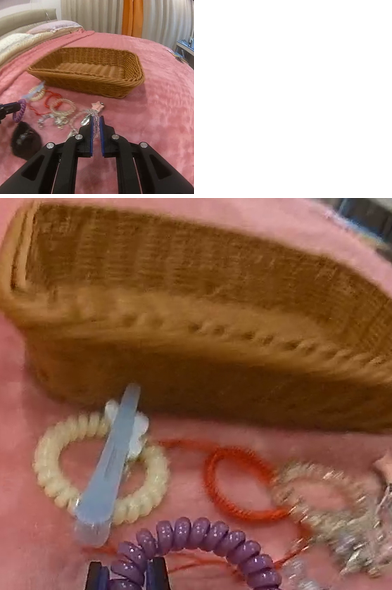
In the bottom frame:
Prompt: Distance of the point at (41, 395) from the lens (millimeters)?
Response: Approx. 196 millimeters.

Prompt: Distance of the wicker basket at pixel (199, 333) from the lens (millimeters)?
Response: Approx. 164 millimeters.

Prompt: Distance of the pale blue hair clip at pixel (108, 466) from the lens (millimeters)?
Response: Approx. 160 millimeters.

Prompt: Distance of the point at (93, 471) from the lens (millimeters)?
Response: Approx. 170 millimeters.

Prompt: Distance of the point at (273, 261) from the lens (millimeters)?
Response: Approx. 342 millimeters.

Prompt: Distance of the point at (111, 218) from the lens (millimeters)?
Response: Approx. 290 millimeters.

